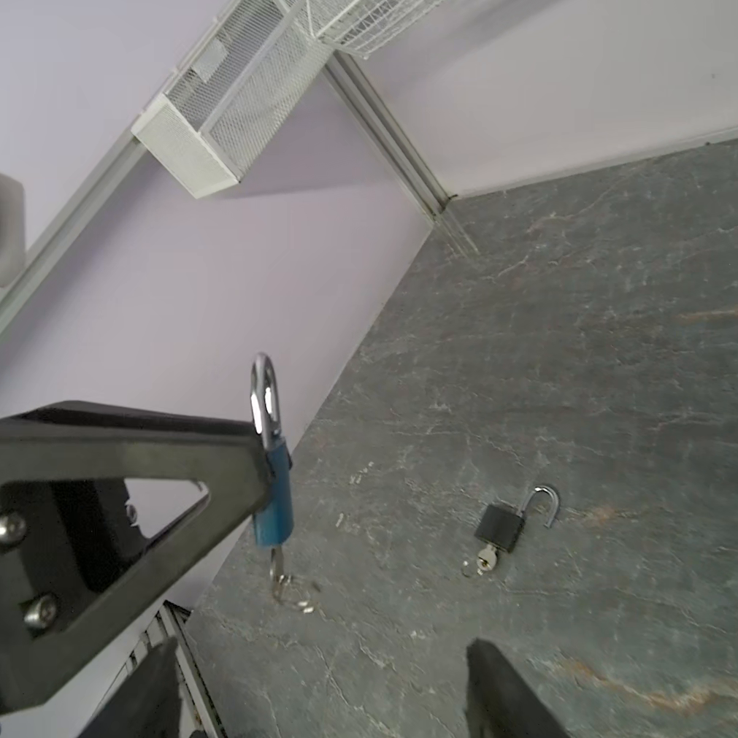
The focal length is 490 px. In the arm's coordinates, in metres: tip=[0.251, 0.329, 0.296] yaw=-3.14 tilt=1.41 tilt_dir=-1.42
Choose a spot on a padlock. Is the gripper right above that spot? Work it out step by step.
Padlock: at (275, 500)
Where the gripper would land: below the image
Error right in the image ~ -0.013 m
Error up in the image ~ 0.044 m
Image right, in the arm's axes = (cos(yaw), sin(yaw)) = (cos(-3.14), sin(-3.14)) = (-1.000, -0.002)
Image up, in the arm's axes = (-sin(yaw), cos(yaw)) = (0.002, -1.000)
Move = error right * image right + error up * image up = -0.013 * (-1.000, -0.002) + 0.044 * (0.002, -1.000) = (0.013, -0.044) m
New position = tip + move = (0.251, 0.329) + (0.013, -0.044) = (0.264, 0.285) m
Length of the move = sqrt(0.013**2 + (-0.044)**2) = 0.046 m
Lined up (within 0.02 m)? 0.046 >= 0.02, so no
